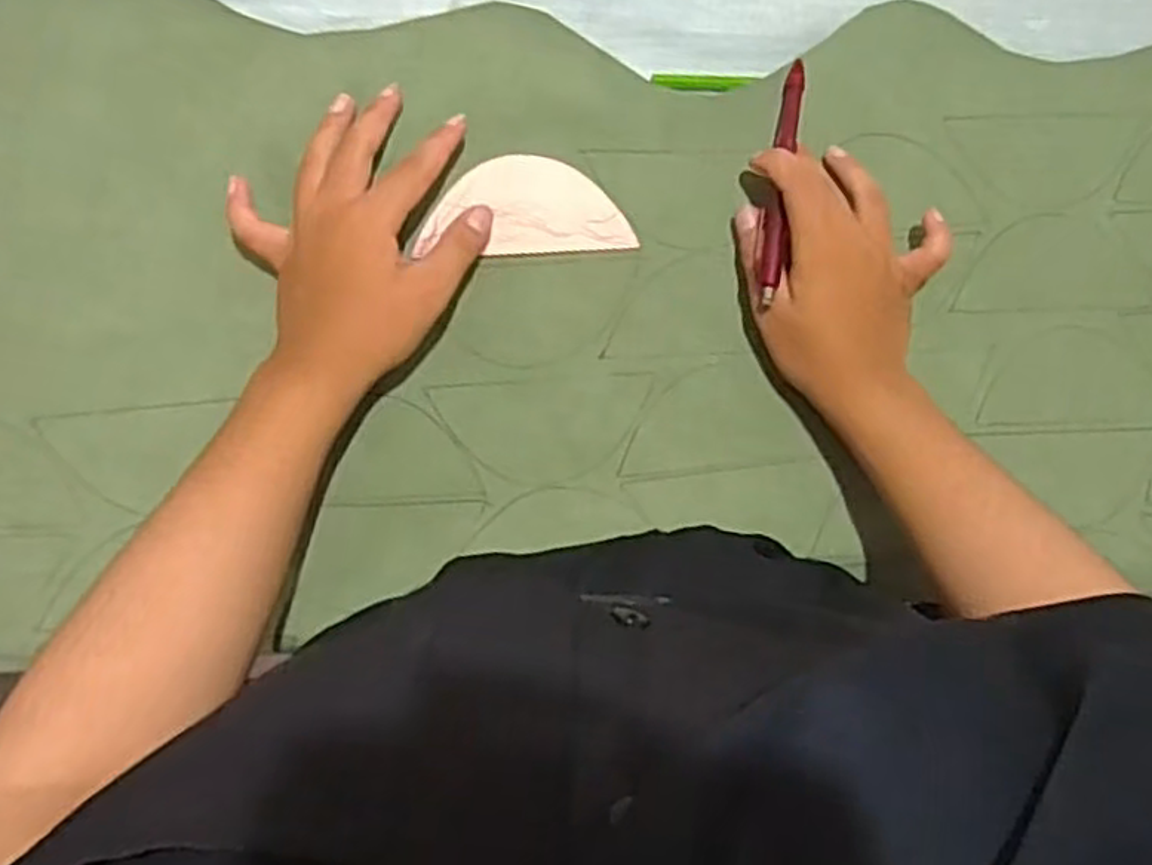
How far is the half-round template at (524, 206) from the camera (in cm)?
51.0
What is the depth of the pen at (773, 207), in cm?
50.5
